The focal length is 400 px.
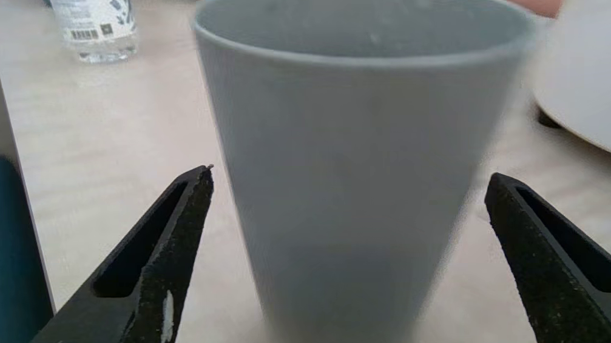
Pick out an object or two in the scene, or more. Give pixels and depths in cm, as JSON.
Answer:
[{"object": "cup", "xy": [358, 172], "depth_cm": 8.1}]

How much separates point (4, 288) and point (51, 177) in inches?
16.51

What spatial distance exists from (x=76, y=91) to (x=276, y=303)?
1.015 ft

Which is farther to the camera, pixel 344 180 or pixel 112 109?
pixel 112 109

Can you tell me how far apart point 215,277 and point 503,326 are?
119 mm

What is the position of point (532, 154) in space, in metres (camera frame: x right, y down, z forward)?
(0.149, -0.011, 0.257)

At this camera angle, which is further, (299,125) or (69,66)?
(69,66)

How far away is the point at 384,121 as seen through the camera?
0.074 meters

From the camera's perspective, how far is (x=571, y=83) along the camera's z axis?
246mm

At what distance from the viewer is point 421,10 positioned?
0.118 meters

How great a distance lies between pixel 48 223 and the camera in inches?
7.99

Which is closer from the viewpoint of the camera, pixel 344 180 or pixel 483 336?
pixel 344 180

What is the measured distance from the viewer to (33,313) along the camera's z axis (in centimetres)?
49.7

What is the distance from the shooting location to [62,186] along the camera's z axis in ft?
0.747

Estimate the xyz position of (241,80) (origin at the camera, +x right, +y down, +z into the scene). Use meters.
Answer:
(-0.012, -0.018, 0.078)

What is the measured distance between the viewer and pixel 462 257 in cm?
18.2

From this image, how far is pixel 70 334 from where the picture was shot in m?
0.067
